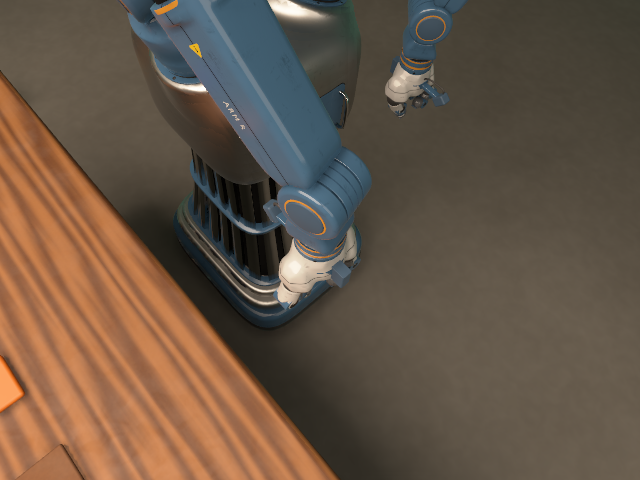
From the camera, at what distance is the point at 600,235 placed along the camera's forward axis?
1.726 m

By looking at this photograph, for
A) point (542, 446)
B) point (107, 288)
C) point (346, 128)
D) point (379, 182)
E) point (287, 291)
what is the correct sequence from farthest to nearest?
1. point (346, 128)
2. point (379, 182)
3. point (542, 446)
4. point (107, 288)
5. point (287, 291)

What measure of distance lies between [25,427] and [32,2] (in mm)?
2227

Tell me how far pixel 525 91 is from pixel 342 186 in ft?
6.442

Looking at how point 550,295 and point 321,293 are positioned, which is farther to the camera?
point 550,295

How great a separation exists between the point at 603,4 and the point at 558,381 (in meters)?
2.013

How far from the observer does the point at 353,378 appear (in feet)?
4.717

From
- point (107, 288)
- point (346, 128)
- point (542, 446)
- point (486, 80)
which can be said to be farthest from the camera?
point (486, 80)

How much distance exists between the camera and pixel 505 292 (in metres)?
1.599

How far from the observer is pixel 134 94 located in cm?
193.3

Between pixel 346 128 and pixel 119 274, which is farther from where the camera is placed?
pixel 346 128

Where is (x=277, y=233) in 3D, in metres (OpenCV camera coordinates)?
(-0.114, -0.017, 1.242)

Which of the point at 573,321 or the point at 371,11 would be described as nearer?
the point at 573,321

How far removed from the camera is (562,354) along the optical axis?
1.507 m

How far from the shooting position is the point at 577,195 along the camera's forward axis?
5.926 ft

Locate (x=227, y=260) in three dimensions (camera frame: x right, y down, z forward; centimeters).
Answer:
(-27.2, 6.0, 136.2)

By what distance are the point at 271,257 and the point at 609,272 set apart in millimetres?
1232

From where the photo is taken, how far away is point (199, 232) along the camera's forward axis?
1.401 m

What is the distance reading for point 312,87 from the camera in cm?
37.9

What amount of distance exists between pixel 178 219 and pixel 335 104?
76.2cm

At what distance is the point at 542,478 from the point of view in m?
1.333

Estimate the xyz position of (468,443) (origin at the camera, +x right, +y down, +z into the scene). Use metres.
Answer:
(0.438, 0.600, 1.367)

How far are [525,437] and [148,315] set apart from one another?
1.184 meters
